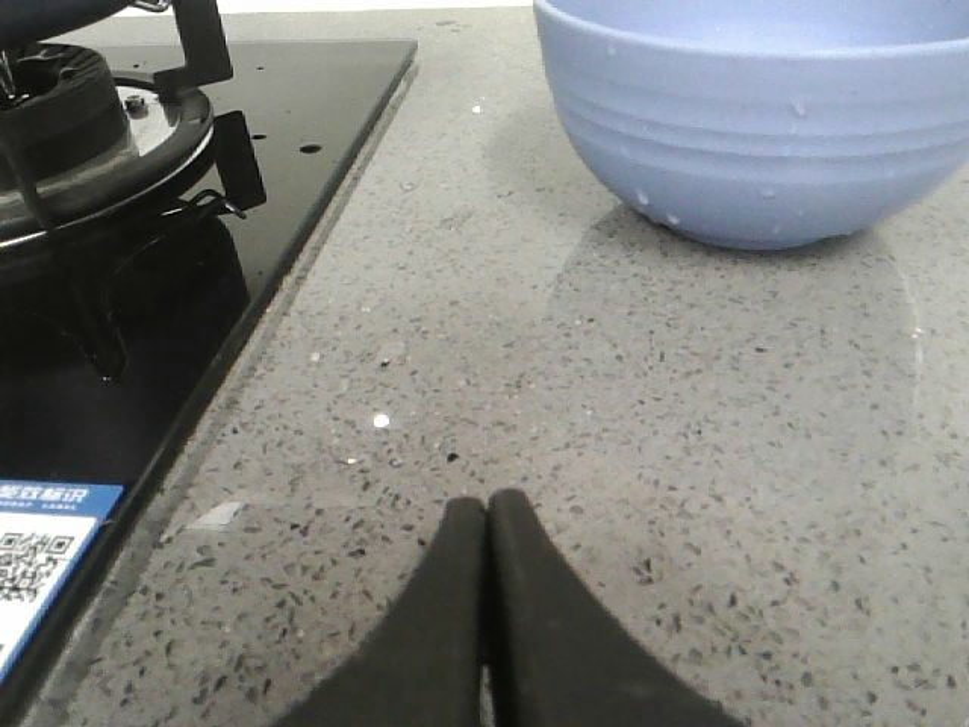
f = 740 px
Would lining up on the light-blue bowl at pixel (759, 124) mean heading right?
Yes.
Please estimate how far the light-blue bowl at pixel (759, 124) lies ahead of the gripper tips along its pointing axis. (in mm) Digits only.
89
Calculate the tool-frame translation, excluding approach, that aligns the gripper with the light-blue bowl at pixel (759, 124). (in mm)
right 66 and up 58
